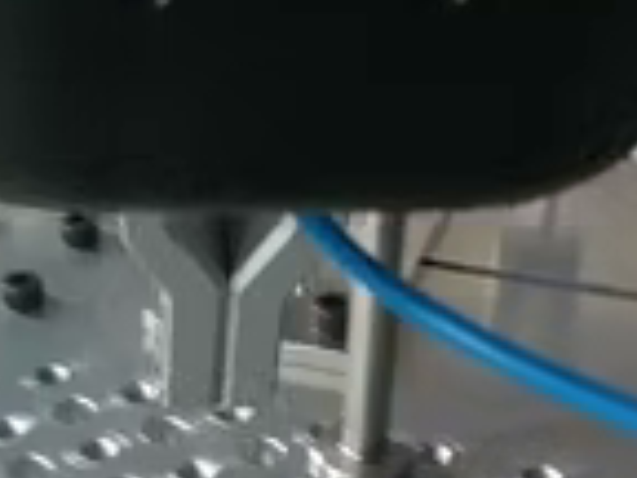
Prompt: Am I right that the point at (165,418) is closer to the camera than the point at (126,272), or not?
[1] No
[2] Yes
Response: 2

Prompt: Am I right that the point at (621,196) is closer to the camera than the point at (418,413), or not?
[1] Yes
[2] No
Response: 2

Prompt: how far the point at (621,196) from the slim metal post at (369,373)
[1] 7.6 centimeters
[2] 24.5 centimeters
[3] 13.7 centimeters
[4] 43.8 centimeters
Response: 3

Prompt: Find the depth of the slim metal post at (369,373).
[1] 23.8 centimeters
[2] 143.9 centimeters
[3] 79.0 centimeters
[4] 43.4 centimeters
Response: 1

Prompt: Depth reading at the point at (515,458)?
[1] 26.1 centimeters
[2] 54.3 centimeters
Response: 1

